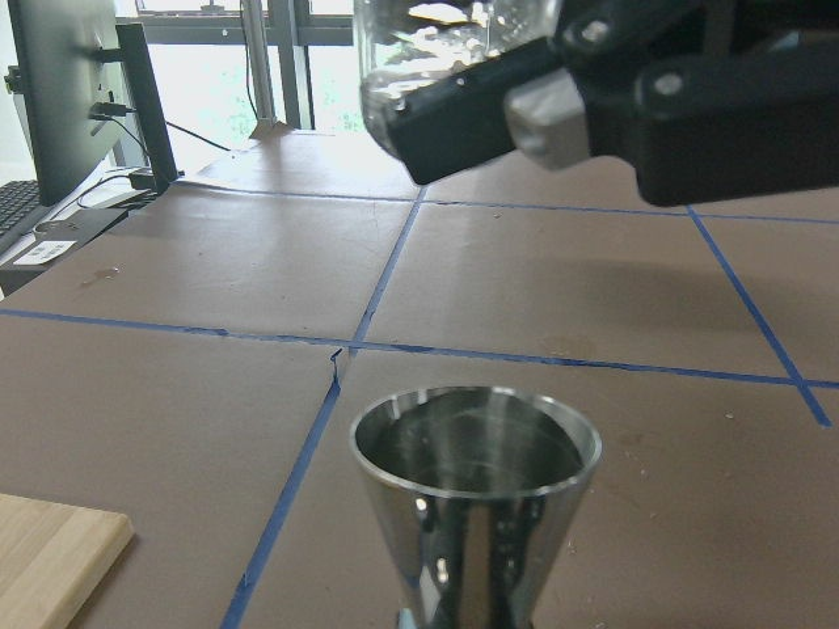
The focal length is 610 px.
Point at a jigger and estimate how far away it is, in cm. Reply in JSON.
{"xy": [490, 507], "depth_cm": 16.2}
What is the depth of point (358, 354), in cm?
57.1
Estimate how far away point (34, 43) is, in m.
0.743
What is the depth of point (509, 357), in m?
0.567
